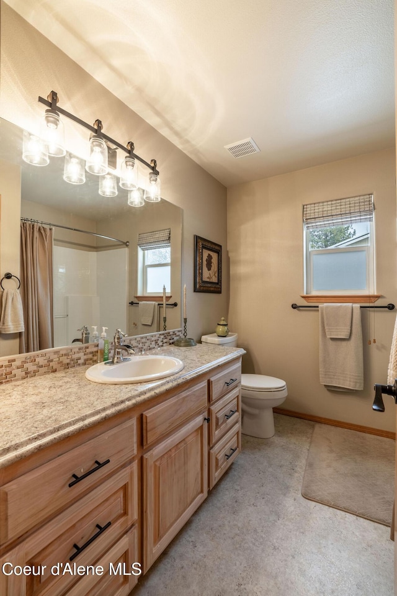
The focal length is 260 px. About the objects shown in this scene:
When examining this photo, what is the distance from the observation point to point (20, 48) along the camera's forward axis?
1.19 meters

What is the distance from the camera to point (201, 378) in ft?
4.69

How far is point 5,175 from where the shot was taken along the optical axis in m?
1.15

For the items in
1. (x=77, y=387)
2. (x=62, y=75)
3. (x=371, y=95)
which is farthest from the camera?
(x=371, y=95)

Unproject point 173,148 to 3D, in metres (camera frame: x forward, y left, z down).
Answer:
(2.21, 0.21, -1.28)

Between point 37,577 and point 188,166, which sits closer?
point 37,577

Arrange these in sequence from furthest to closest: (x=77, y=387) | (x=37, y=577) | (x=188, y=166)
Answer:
(x=188, y=166)
(x=77, y=387)
(x=37, y=577)

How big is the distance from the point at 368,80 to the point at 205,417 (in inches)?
88.3

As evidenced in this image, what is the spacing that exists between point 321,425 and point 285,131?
268 cm

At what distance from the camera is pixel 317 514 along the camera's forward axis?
1515 mm

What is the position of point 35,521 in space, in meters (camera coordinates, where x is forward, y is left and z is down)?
(0.70, 0.44, 0.61)

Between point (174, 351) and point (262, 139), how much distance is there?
1.88 meters

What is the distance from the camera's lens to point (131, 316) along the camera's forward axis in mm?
1793

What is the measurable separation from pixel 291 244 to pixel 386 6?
5.71 ft

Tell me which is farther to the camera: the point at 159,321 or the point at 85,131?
the point at 159,321

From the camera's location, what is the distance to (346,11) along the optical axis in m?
1.23

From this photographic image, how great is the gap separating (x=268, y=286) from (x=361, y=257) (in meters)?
0.92

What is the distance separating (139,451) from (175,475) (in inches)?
12.5

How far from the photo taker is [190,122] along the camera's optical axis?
195 cm

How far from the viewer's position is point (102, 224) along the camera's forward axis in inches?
62.9

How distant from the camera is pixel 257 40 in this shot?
1.35 meters

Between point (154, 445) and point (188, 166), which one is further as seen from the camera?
point (188, 166)

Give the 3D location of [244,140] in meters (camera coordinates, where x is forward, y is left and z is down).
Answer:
(2.16, -0.39, -1.31)
